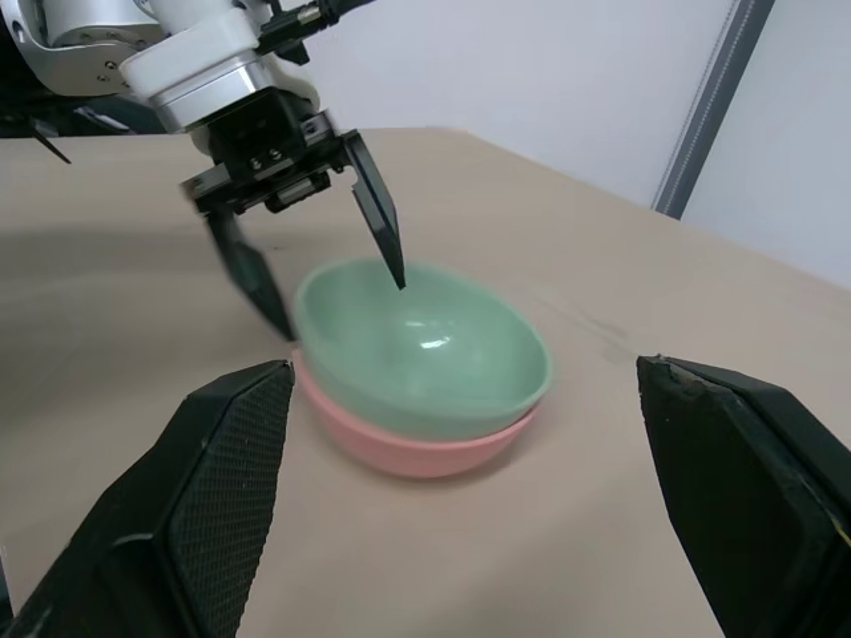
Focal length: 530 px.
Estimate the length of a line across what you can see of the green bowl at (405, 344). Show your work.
Actual size ≈ 13.1 cm
Opposite edges: (298, 291), (531, 407)
Apparent size = √((531 - 298)² + (407 - 291)²) = 260 px
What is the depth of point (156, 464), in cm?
6.3
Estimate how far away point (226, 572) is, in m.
0.07
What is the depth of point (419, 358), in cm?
31.3
